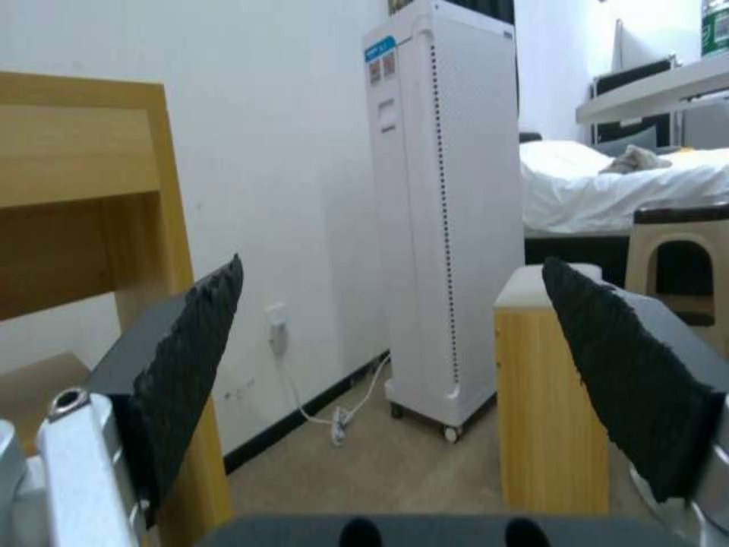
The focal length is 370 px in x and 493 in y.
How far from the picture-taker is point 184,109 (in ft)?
3.87

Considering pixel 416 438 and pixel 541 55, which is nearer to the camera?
pixel 416 438

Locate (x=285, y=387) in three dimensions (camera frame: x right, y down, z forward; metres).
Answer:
(-0.318, 0.346, 1.465)

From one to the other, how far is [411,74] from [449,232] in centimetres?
37.6

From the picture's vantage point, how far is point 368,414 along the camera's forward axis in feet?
4.91

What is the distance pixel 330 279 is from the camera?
1598mm

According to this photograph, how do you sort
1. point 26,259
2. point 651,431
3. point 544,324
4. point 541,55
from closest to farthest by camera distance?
point 651,431
point 26,259
point 544,324
point 541,55

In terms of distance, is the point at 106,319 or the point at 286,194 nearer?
the point at 106,319

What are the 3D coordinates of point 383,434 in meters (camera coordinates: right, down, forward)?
(0.069, 0.451, 1.356)

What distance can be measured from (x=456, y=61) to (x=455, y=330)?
62.8 cm

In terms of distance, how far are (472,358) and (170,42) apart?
48.87 inches

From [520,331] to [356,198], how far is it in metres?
0.96

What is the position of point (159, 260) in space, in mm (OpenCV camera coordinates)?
(-286, -11, 512)

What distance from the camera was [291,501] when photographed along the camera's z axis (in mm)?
1125

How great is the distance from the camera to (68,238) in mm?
703

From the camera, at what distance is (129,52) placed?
107.1 centimetres

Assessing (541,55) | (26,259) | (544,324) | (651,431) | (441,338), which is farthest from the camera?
(541,55)

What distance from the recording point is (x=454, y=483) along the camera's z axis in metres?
1.09

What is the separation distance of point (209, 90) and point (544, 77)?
314.7 centimetres

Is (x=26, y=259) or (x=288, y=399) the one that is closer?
(x=26, y=259)

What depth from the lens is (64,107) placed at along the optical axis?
41.3 centimetres

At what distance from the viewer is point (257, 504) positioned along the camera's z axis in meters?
1.13

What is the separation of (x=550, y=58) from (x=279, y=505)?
367.2 centimetres
